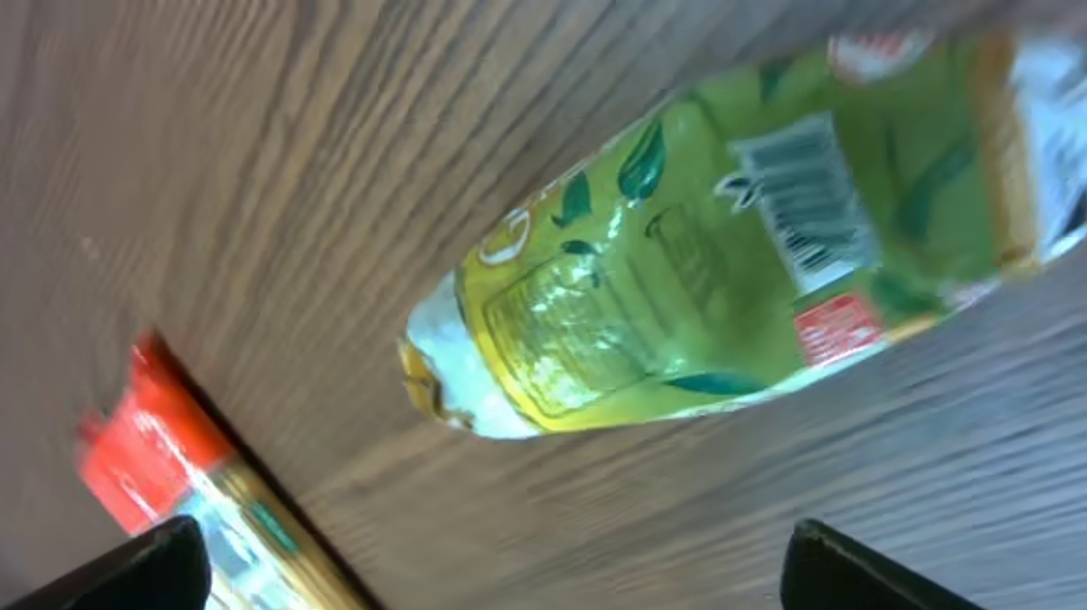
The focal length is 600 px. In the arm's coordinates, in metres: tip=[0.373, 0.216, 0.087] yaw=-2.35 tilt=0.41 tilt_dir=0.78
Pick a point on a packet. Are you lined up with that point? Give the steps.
Packet: at (718, 260)
Where the gripper would land: (584, 396)
Gap right in the picture ≈ 0.024 m
Gap up in the picture ≈ 0.035 m
Picture right, in the arm's axes = (cos(yaw), sin(yaw)) = (cos(-2.35), sin(-2.35)) = (-0.703, -0.711)
Picture up, in the arm's axes = (-sin(yaw), cos(yaw)) = (0.711, -0.703)
Move = gap right × picture right + gap up × picture up = 0.024 × (-0.703, -0.711) + 0.035 × (0.711, -0.703) = (0.008, -0.042) m
New position = tip + move = (0.373, 0.216) + (0.008, -0.042) = (0.381, 0.174) m
Distance to move = √(0.008² + (-0.042)²) = 0.043 m
Lined up (within 0.02 m)? 0.043 ≥ 0.02, so no
